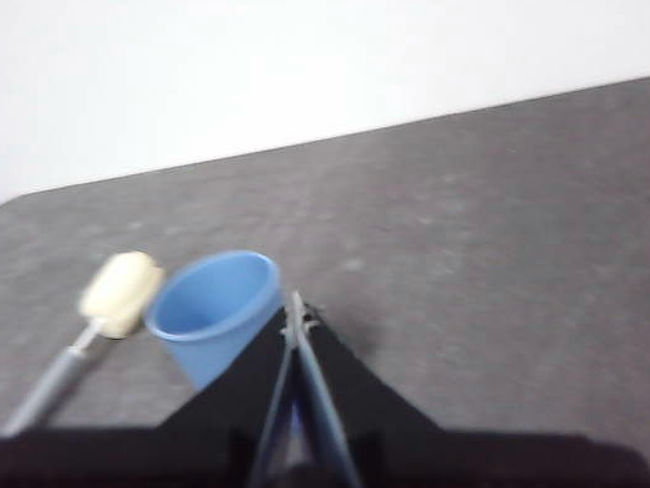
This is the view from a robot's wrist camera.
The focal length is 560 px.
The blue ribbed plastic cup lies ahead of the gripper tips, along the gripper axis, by 21.9 cm.
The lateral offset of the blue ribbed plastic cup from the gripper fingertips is 6.1 cm left.
